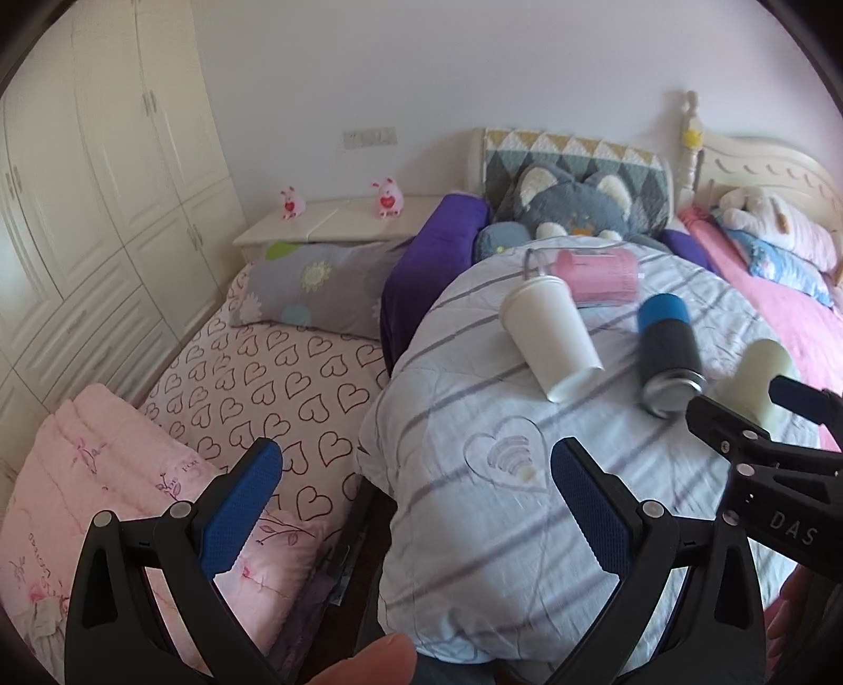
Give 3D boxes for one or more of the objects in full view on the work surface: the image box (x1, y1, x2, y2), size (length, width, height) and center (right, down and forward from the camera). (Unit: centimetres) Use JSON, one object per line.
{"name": "white paper cup", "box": [499, 276, 603, 403], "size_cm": [8.5, 5.9, 6.5], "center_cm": [10.7, 0.2, 26.0]}

